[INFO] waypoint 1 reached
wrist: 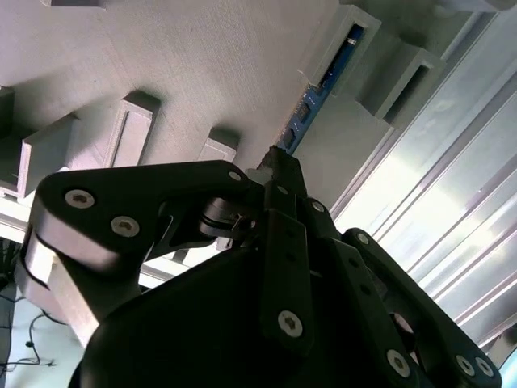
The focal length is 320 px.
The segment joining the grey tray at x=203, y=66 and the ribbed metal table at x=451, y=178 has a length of 17 cm.
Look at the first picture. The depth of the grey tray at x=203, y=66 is 16 cm.
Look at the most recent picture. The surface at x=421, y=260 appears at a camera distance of 24 cm.
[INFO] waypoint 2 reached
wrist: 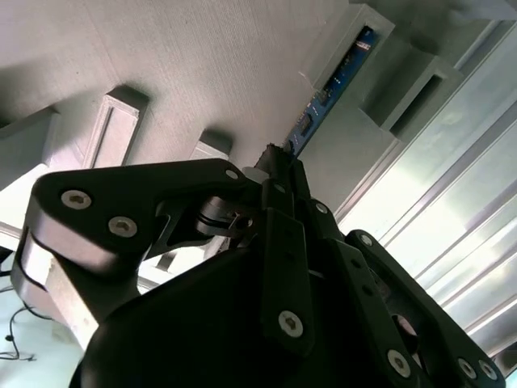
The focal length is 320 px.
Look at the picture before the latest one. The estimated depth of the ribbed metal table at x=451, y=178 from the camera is 20 cm.
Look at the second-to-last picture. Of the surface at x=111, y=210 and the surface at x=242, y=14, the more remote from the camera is the surface at x=242, y=14.
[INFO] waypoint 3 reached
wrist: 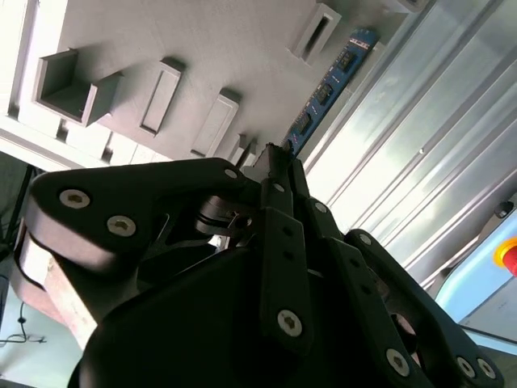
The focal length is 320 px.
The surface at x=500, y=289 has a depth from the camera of 31 cm.
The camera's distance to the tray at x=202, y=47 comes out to 23 cm.
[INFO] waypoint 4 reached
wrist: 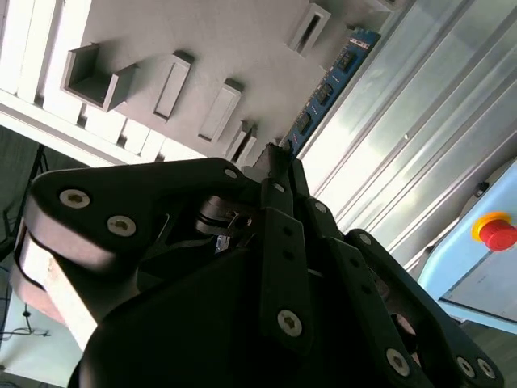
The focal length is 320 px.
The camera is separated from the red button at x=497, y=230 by 29 cm.
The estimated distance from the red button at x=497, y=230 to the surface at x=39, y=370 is 227 cm.
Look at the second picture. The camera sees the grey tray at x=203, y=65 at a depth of 15 cm.
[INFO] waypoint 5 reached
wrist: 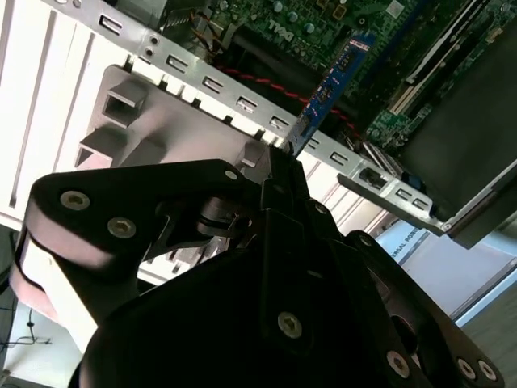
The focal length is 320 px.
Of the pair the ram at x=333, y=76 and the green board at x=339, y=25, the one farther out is the green board.
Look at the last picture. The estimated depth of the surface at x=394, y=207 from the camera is 25 cm.
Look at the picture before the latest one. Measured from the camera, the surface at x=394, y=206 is 35 cm away.
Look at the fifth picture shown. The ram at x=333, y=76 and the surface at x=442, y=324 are 11 cm apart.
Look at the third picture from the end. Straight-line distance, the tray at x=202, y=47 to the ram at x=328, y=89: 12 cm.
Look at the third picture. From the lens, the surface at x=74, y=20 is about 22 cm away.
